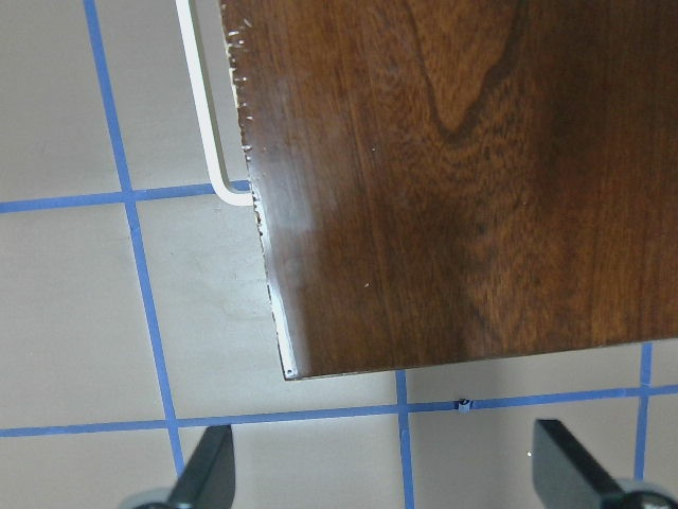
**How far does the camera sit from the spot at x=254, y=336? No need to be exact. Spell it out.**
forty-nine centimetres

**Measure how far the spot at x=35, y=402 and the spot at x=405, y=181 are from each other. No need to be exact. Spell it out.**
forty-eight centimetres

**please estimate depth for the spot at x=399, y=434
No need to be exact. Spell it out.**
fifty-one centimetres

